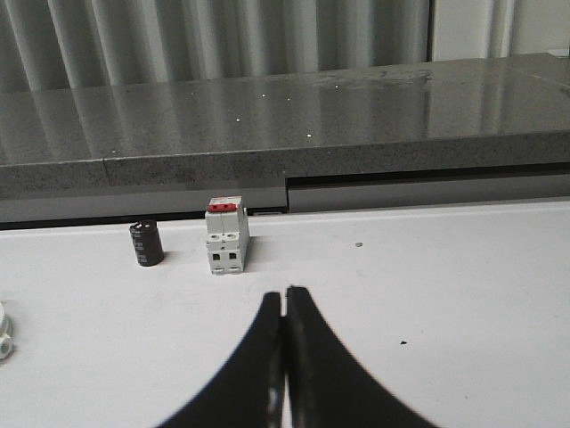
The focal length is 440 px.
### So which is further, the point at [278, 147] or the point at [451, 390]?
point at [278, 147]

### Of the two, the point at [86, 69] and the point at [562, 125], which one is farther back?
point at [86, 69]

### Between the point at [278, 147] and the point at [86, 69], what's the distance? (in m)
0.793

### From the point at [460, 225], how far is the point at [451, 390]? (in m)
0.258

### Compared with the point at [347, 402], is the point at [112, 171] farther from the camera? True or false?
True.

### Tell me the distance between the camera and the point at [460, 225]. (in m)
0.534

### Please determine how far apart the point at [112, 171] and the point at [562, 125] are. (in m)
0.561

